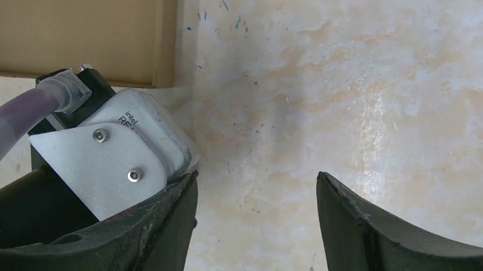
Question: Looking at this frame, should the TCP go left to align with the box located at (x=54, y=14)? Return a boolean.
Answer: True

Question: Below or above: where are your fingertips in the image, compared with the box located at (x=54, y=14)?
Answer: Below

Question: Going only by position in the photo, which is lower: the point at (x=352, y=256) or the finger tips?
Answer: The point at (x=352, y=256)

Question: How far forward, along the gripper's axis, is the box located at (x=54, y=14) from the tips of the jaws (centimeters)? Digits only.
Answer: 19.2

